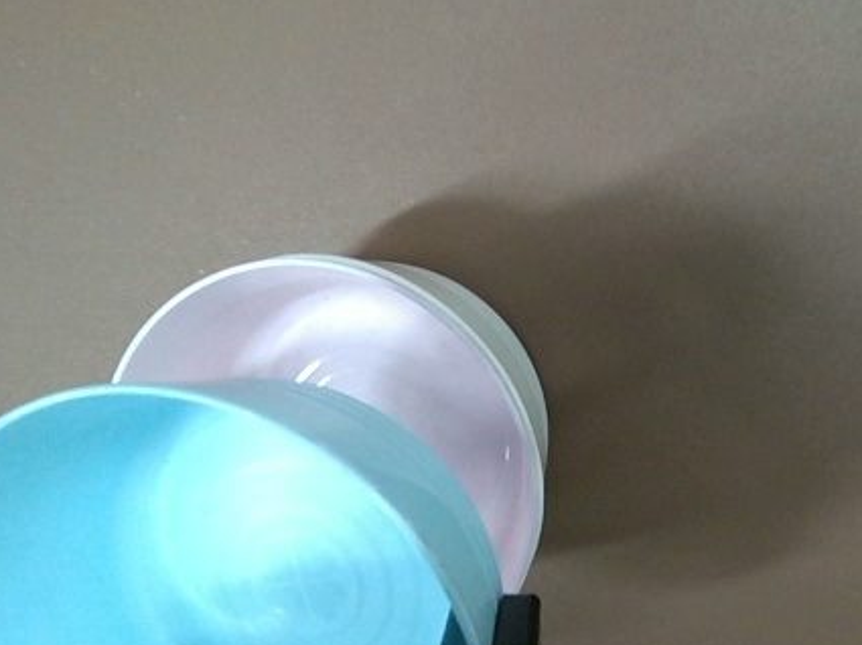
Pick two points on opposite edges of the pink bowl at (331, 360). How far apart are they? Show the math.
True size: about 11.5 cm
Edge pixels: (196, 284), (544, 471)
Apparent size = sqrt((544 - 196)^2 + (471 - 284)^2) = 395 px
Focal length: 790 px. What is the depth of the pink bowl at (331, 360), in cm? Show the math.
Depth = focal length * true size / apparent size = 790 * 11.5 / 395 = 23.0 cm
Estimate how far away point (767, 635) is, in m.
0.245
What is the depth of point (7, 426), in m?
0.146
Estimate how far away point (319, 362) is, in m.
0.253
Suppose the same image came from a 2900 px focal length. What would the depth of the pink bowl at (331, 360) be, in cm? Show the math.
Depth = focal length * true size / apparent size = 2900 * 11.5 / 395 = 84.4 cm
